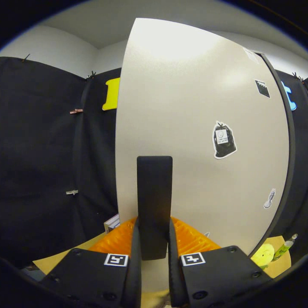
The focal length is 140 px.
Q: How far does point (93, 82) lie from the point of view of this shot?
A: 90.7 cm
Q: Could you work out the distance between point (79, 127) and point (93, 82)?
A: 43.5 cm
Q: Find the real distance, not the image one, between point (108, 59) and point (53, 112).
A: 73.4 cm
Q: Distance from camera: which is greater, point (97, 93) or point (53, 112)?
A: point (97, 93)
